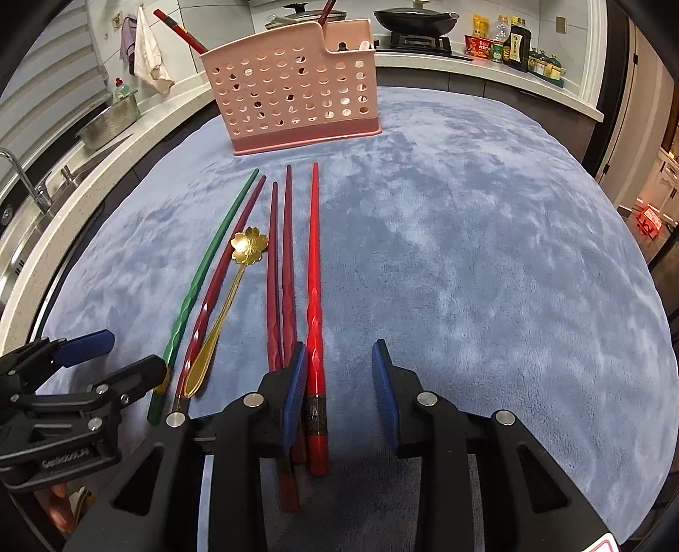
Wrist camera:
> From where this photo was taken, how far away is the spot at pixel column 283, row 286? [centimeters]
15.6 cm
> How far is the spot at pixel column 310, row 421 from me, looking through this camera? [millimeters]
107 mm
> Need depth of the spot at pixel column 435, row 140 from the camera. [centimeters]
23.6 cm
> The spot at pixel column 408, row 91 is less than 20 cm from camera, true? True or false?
false
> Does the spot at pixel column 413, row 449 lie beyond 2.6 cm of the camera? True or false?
true
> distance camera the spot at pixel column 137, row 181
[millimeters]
386 mm
